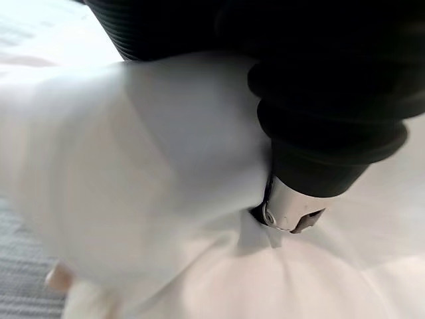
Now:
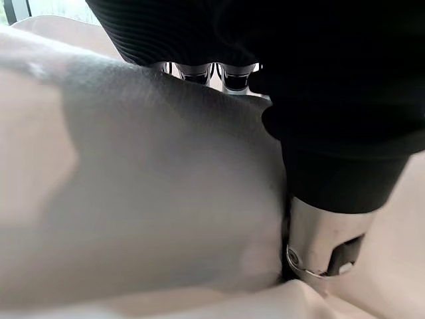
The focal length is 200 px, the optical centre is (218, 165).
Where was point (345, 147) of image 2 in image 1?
on the gripper
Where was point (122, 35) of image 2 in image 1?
on the gripper
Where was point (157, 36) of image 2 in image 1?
on the gripper
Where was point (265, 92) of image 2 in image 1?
on the gripper
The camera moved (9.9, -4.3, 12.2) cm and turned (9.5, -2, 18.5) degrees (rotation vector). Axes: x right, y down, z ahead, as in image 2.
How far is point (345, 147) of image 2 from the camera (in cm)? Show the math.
Same point in image 1: it moves with the camera, so can't triangulate
Depth by eye ≈ 5.5 cm
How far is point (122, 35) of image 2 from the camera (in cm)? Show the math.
Same point in image 1: it moves with the camera, so can't triangulate
Depth by eye ≈ 8.4 cm
